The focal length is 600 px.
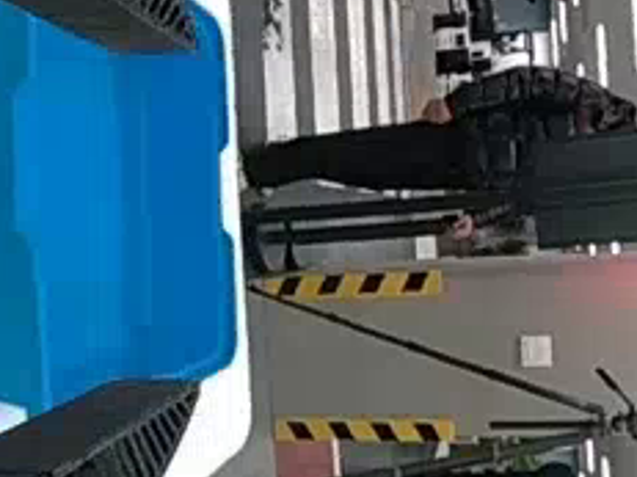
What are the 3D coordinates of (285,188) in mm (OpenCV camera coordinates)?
(-140, -232, 2815)

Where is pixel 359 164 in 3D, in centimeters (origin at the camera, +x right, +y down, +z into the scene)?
(17.9, -31.1, 249.2)

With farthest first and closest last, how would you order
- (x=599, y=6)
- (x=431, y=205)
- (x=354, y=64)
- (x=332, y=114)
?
(x=599, y=6) → (x=354, y=64) → (x=332, y=114) → (x=431, y=205)

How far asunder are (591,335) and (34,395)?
7.674ft

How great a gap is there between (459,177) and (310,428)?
4.197ft

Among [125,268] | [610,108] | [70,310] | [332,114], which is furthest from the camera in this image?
[332,114]

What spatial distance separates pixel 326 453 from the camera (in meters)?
2.845

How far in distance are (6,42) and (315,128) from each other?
323.6 centimetres

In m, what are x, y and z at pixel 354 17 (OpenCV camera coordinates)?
(0.282, -1.693, 4.531)

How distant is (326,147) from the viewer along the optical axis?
2532 mm

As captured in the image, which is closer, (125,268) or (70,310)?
(70,310)

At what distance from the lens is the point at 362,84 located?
4694 mm

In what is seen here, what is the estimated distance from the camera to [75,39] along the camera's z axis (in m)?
0.500

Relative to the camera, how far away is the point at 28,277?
0.370m

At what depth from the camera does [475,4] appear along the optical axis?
7206mm

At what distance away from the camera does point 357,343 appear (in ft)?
8.663

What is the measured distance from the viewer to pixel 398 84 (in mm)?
6278

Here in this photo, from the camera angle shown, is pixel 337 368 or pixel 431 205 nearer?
pixel 431 205

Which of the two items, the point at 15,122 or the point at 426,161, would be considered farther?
the point at 426,161

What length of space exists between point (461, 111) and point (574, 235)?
77.2 cm

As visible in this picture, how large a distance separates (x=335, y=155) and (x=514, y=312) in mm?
996

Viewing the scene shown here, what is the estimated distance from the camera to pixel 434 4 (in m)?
7.130

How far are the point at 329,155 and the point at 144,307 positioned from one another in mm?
2004
